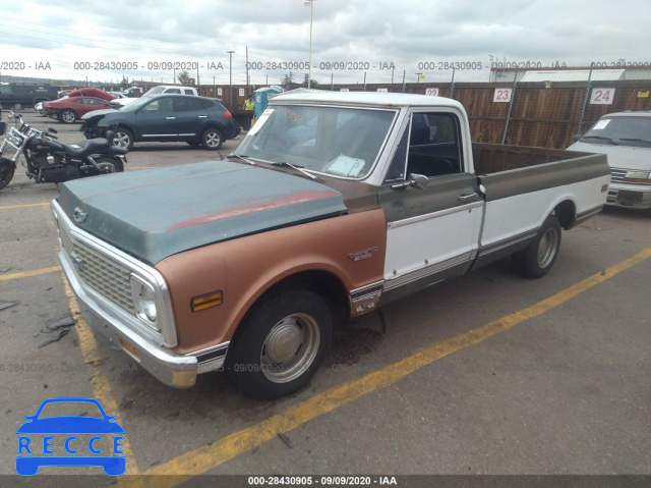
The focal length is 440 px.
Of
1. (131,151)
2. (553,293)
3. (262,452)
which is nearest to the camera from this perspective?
(262,452)

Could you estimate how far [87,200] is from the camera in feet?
9.28

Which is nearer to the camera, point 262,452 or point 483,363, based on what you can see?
point 262,452

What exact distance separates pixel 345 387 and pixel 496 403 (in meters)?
1.03

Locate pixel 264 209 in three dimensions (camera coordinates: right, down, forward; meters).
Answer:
(-0.36, -0.21, 2.60)

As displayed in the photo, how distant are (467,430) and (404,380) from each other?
57cm

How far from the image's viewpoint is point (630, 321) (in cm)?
417

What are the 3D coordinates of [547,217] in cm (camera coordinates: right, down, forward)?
(242, -29, 477)

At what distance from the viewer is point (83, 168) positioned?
8.03 metres

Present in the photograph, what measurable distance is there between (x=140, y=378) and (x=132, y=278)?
1.16 meters

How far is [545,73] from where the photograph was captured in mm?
24953

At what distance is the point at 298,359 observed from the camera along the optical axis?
9.81 ft

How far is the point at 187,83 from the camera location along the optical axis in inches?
2258

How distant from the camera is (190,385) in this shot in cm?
231

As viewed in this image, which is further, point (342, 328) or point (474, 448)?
point (342, 328)

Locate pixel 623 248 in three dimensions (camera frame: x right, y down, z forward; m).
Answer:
(4.28, 0.06, 6.29)

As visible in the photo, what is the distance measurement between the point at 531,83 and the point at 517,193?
1217 centimetres

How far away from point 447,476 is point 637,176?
7.28 meters

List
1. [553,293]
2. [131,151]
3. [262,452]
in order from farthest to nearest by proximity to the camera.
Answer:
[131,151] → [553,293] → [262,452]

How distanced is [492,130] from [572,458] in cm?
1433

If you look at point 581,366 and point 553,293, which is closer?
point 581,366

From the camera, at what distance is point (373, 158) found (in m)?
3.22

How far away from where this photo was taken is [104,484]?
2.27 metres
